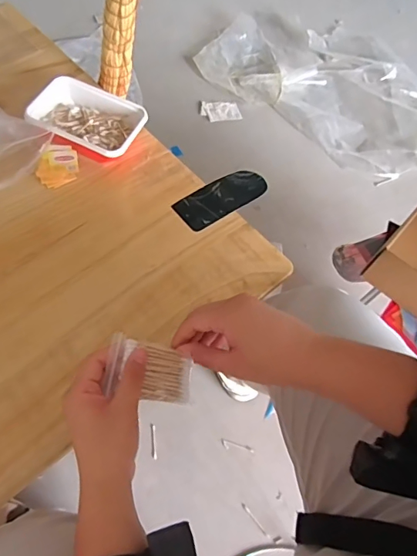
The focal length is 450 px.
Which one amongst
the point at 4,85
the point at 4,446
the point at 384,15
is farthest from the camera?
the point at 384,15

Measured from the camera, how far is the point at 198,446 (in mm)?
997

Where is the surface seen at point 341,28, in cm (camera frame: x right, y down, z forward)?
(46.7, -90.3, 171.9)

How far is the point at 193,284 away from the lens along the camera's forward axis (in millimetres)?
601

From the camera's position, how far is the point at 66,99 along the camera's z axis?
711 millimetres

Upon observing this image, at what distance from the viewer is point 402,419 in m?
0.380

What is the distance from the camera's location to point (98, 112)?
2.307ft

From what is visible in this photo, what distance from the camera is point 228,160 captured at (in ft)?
4.655

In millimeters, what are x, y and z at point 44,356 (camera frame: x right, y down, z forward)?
(-200, 95, 521)

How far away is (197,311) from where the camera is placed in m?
0.445

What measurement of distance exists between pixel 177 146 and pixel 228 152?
16.2 cm

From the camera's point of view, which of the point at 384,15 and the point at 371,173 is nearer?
the point at 371,173

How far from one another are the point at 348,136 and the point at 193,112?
499 millimetres

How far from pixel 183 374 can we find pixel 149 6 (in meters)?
1.763

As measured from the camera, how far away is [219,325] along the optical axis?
1.391 ft

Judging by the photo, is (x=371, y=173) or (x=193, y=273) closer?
(x=193, y=273)

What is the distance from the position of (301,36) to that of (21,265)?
1.462 metres

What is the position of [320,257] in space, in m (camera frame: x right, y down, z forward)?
(0.305, -0.055, 1.316)

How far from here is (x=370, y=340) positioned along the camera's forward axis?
58.9 cm

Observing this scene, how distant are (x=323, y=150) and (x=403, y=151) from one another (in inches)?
9.58

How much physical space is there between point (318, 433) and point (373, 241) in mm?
384

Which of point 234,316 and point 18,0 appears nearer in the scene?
point 234,316

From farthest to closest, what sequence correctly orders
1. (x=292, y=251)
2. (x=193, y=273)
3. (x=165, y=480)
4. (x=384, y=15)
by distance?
1. (x=384, y=15)
2. (x=292, y=251)
3. (x=165, y=480)
4. (x=193, y=273)
